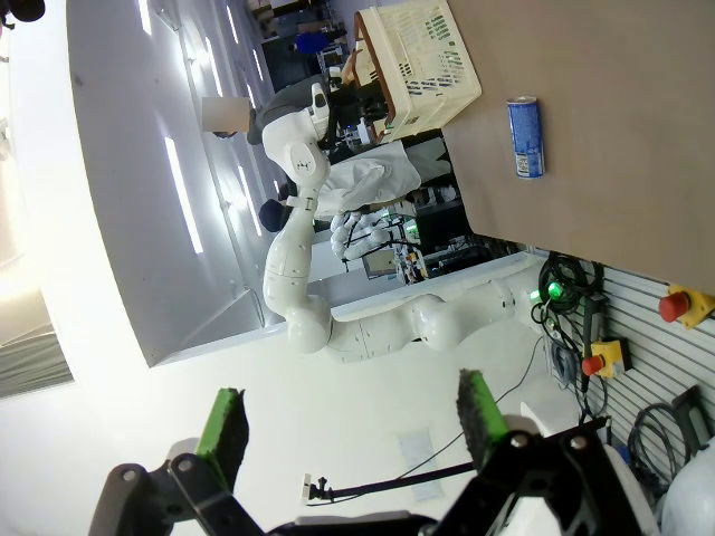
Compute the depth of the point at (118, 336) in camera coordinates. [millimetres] 2101 millimetres
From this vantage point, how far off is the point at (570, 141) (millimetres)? 522 millimetres
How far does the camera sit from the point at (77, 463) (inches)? 83.6 inches
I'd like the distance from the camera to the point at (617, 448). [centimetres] 77.9 centimetres
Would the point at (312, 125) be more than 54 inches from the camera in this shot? no
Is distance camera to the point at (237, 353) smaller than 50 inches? no
